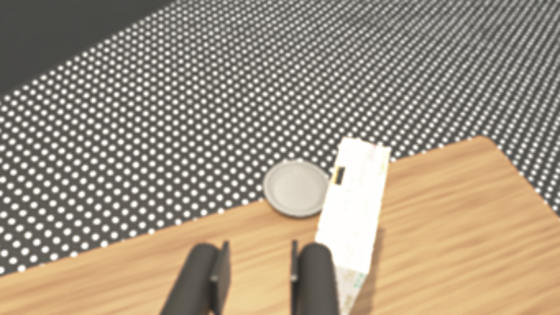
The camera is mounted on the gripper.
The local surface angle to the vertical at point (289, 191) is 90°.
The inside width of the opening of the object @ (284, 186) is 62 mm.
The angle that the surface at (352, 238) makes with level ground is 0°.
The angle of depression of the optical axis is 50°.
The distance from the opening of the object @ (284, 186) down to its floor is 8 mm.
